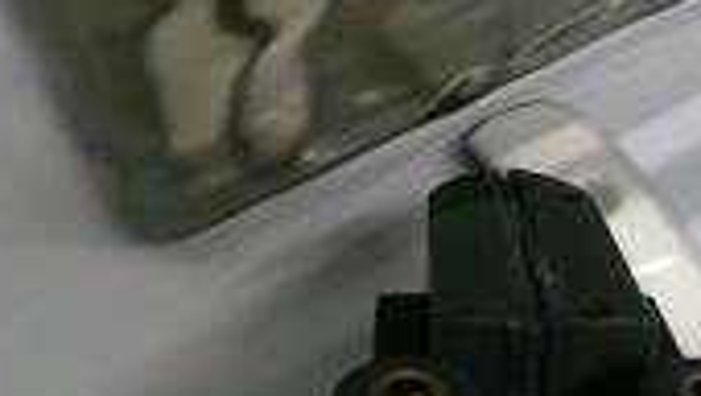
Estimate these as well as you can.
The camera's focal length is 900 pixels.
Give me the range from the camera to pixel (665, 63).

13.3 cm

Give me the range from the camera to pixel (195, 385).

11.1 cm

Give me the range from the camera to pixel (39, 257).

11.8 cm

Give me the range from the camera to pixel (422, 257).

11.9 cm

Give me the range from the camera to pixel (381, 286).

11.7 cm

Give me the range from the camera to pixel (232, 299).

11.6 cm

How far from the camera would you say pixel (665, 150) is?

12.7 cm

